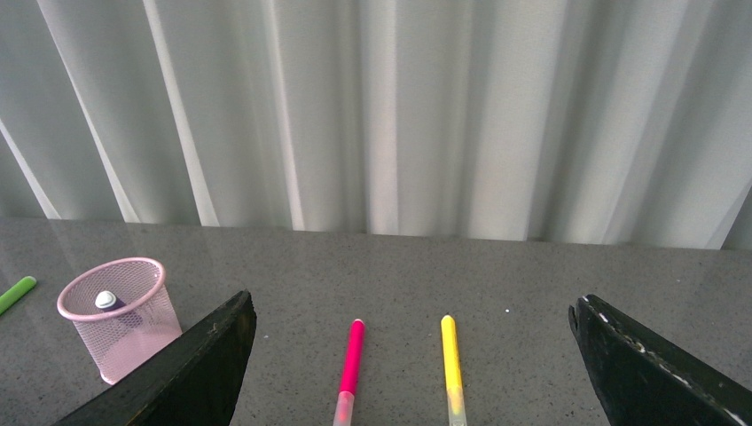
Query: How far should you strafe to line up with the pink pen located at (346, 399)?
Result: left by 3.5 centimeters
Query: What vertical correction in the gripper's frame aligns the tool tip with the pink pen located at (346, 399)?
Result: down by 27.1 centimeters
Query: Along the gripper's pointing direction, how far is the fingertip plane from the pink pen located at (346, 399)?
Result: 12.9 centimeters
